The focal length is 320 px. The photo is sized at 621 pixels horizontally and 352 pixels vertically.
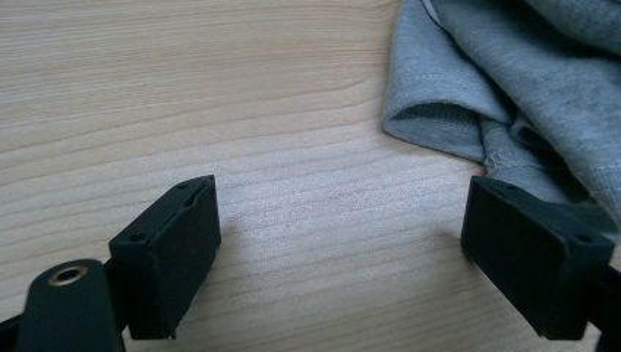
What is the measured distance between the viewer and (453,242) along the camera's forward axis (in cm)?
10.3

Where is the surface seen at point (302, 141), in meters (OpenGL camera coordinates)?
(-0.003, 0.013, -0.122)

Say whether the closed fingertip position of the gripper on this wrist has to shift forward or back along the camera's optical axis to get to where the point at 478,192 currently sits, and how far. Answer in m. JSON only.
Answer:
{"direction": "back", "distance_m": 0.030}

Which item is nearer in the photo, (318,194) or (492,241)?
(492,241)

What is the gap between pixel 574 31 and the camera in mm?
106

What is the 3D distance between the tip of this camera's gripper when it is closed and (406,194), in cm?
2.4

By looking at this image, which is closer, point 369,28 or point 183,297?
point 183,297

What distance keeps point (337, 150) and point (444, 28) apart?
0.082 meters

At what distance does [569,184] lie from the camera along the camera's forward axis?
105 mm

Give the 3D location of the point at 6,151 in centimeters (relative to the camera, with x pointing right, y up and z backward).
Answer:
(-11.4, 0.9, -11.9)

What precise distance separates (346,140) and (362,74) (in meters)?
0.036

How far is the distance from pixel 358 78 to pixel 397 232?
6.9 centimetres

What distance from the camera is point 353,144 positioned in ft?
0.397

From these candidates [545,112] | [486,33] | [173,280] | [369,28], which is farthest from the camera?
[369,28]

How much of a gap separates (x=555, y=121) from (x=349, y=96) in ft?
0.235

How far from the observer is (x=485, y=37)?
0.125 m

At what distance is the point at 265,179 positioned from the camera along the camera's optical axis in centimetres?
11.4

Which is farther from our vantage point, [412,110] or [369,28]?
[369,28]

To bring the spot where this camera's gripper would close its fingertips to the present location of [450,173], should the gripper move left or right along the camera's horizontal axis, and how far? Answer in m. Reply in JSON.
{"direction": "right", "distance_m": 0.041}

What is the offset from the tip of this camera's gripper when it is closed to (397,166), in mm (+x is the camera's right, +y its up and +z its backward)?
(22, 11, -3)

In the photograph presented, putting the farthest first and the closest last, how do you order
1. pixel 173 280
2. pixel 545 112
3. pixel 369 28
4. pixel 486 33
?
pixel 369 28 → pixel 486 33 → pixel 545 112 → pixel 173 280

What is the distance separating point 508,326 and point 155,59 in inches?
6.58

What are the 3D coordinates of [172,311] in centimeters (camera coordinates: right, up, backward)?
(-2.9, -2.8, -6.6)

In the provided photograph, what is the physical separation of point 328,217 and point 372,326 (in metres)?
0.035

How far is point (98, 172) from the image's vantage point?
0.376ft

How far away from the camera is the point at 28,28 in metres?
0.151

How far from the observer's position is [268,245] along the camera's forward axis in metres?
0.102
